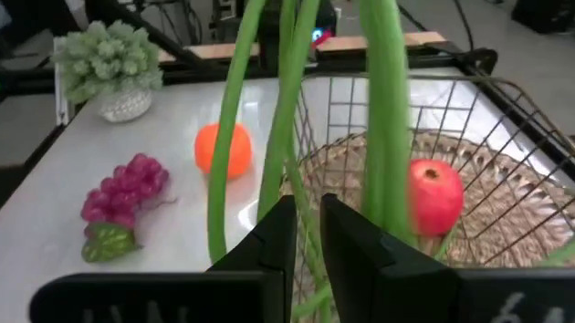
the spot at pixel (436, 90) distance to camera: 0.528 m.
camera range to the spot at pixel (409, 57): 0.595 m.
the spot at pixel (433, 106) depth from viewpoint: 0.495 m.
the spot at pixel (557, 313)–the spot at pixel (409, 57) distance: 0.637 m.
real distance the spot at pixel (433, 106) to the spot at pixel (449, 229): 0.273 m.
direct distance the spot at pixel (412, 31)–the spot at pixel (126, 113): 2.777 m.
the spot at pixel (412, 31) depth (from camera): 2.635 m.
